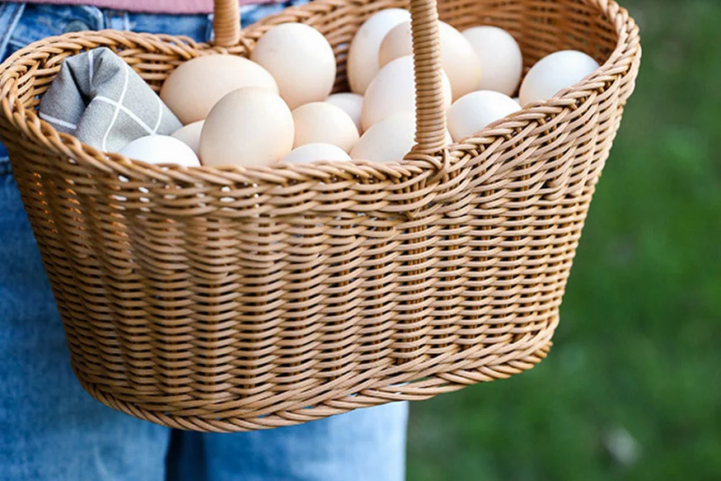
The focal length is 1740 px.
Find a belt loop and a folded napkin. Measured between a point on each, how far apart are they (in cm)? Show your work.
Belt loop: pixel (0, 33), depth ≈ 94.2 cm
Folded napkin: pixel (105, 102), depth ≈ 88.1 cm
Offset in the image plane ≈ 7.4 cm
Depth offset = 94.2 - 88.1 = 6.1 cm
Distance = √(offset in the image plane² + depth offset²) = √(7.4² + 6.1²) = 9.6 cm
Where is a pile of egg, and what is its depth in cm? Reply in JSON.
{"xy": [358, 117], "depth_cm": 97.8}
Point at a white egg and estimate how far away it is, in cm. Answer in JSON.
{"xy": [210, 83], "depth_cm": 93.8}
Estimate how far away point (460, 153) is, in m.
0.84
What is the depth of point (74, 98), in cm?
89.3
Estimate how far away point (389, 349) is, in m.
0.87
